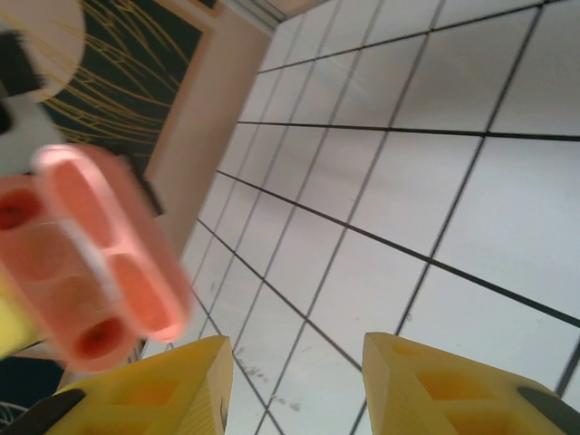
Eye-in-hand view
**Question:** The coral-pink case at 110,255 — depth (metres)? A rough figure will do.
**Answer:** 0.10 metres.

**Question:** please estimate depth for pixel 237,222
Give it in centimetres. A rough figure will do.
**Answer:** 54 centimetres.

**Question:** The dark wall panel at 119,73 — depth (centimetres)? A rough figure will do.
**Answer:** 63 centimetres.

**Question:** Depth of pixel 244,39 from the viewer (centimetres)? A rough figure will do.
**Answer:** 71 centimetres.

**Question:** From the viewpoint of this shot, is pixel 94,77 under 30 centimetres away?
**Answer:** No.

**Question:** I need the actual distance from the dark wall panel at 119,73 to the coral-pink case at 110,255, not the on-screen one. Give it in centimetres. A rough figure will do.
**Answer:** 65 centimetres.

